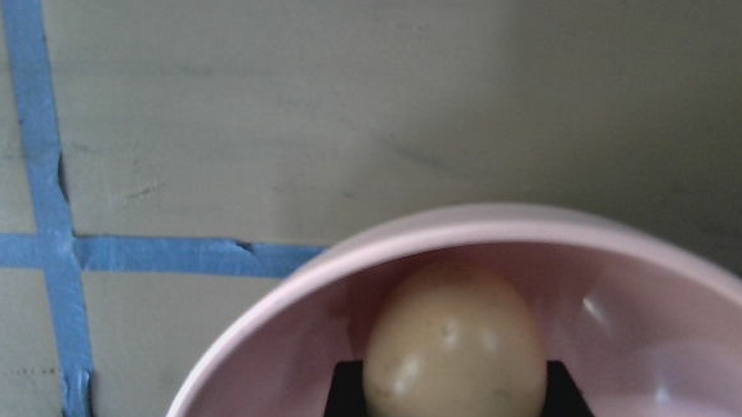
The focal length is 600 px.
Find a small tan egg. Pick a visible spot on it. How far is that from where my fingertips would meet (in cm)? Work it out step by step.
Where the fingertips would meet: at (448, 397), depth ~ 16.0 cm
Small tan egg: at (454, 367), depth ~ 12.1 cm
Ahead = object depth - fingertip depth = 12.1 - 16.0 = -3.9 cm
Right of the fingertips ~ -0.2 cm
Down from the fingertips ~ -2.0 cm
Distance = sqrt(ahead**2 + right**2 + down**2) = sqrt((-3.9)**2 + (-0.2)**2 + (-2.0)**2) = 4.4 cm
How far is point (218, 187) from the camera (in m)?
0.151
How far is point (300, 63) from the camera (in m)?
0.141
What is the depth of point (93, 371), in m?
0.170
